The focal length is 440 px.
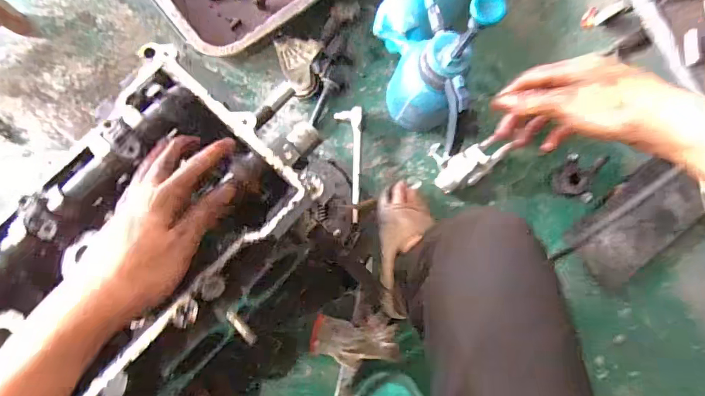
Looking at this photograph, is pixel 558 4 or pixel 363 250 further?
pixel 558 4

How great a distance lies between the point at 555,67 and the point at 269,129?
2.148 ft

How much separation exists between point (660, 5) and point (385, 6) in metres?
0.558

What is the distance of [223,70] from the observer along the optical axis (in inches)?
36.24

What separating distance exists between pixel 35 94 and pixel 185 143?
2.511ft

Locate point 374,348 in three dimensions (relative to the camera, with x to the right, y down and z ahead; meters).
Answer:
(0.044, 0.295, 0.869)

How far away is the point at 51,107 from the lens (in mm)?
916

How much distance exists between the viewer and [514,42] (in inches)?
39.65

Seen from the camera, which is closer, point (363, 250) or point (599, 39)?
point (363, 250)

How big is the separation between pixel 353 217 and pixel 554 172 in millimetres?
439

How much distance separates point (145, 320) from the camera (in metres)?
0.350

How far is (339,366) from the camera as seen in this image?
883 millimetres

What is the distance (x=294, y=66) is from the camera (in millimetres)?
901

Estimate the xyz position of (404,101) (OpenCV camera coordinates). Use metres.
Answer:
(0.097, -0.180, 0.804)

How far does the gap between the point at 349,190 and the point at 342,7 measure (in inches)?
15.22

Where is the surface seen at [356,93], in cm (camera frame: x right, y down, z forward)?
(1.0, -22.5, 93.2)

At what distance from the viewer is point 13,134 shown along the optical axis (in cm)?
90.1

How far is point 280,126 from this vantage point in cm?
90.5

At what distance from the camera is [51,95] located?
917 mm

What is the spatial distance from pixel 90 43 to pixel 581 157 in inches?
41.41
